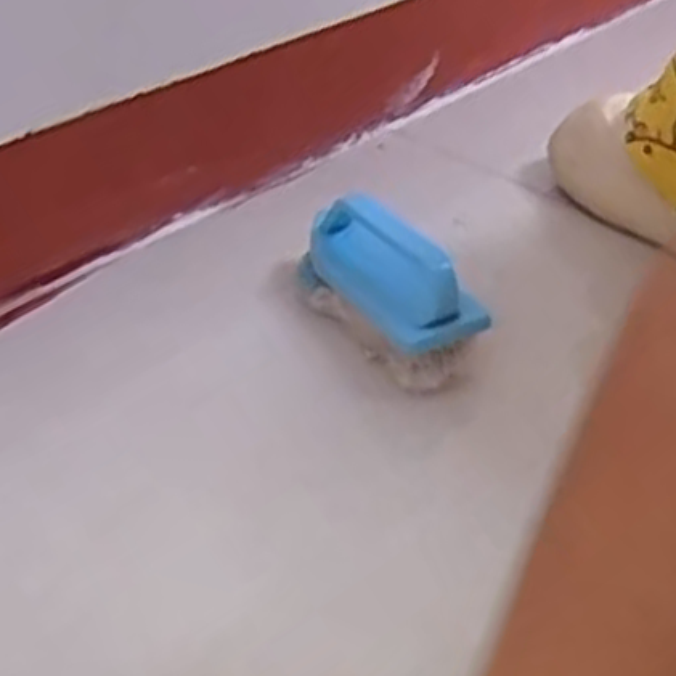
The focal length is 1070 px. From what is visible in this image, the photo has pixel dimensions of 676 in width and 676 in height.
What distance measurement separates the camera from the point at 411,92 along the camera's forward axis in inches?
34.10

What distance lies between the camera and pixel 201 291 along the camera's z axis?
67.1 cm

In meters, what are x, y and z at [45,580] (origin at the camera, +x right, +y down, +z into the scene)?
(-0.131, 0.110, 0.491)

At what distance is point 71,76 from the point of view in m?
0.616

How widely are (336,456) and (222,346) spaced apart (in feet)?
0.378

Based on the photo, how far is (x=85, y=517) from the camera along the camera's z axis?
51.6 centimetres

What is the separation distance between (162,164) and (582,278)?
0.287 m

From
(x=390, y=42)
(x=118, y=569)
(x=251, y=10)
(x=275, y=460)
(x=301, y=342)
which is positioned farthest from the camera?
(x=390, y=42)

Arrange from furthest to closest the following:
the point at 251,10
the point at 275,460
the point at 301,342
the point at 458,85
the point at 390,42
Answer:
the point at 458,85
the point at 390,42
the point at 251,10
the point at 301,342
the point at 275,460

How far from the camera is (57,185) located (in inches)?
24.63

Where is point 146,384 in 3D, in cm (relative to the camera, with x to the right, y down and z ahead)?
(-10.4, 2.6, 59.9)

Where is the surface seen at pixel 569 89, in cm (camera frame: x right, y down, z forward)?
(25.7, -27.6, 118.9)

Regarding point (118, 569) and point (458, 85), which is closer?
point (118, 569)

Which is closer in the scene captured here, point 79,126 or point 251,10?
point 79,126

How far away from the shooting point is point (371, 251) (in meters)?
0.622

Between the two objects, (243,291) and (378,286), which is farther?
(243,291)

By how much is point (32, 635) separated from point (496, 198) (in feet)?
1.458

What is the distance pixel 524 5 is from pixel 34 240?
504mm

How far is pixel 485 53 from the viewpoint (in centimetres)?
92.0

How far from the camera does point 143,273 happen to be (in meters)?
0.680

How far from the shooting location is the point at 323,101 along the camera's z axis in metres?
0.783

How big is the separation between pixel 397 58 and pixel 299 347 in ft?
1.011

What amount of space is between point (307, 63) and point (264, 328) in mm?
214
